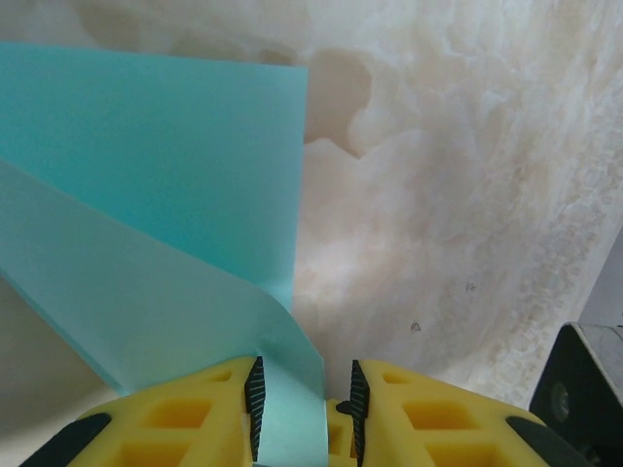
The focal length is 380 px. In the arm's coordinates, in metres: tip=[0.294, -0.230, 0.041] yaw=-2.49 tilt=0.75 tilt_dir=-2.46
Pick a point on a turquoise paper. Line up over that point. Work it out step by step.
Turquoise paper: at (150, 167)
Spot straight below the gripper: (272, 346)
Error right in the image: about -0.020 m
Error up in the image: about 0.051 m
Image right, in the arm's axes = (cos(yaw), sin(yaw)) = (cos(-2.49), sin(-2.49)) = (-0.795, -0.606)
Image up, in the arm's axes = (-sin(yaw), cos(yaw)) = (0.606, -0.795)
Move = error right * image right + error up * image up = -0.020 * (-0.795, -0.606) + 0.051 * (0.606, -0.795) = (0.047, -0.028) m
Target = tip + move = (0.294, -0.230) + (0.047, -0.028) = (0.341, -0.258) m
Length of the move = sqrt(0.047^2 + (-0.028)^2) = 0.055 m
Lined up before the move (within 0.02 m)? 0.055 >= 0.02, so no
